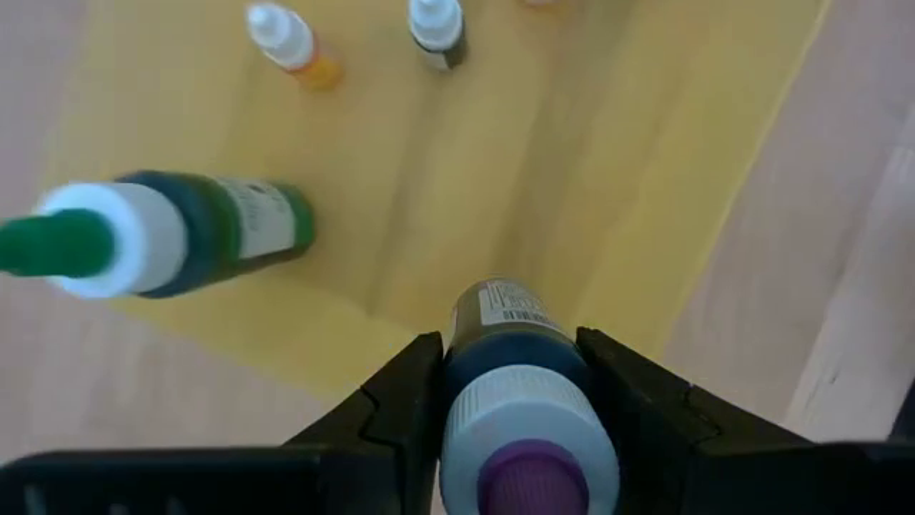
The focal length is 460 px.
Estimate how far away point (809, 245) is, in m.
0.20
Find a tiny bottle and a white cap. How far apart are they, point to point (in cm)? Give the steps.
Tiny bottle: at (280, 33), depth ≈ 14.9 cm
White cap: at (135, 208), depth ≈ 10.9 cm
Gap in the image plane ≈ 6.4 cm
Depth gap = 14.9 − 10.9 = 4.0 cm
Distance = √(gap in the image plane² + depth gap²) = √(6.4² + 4.0²) = 7.5 cm
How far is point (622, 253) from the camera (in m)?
0.20
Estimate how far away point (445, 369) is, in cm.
8.9
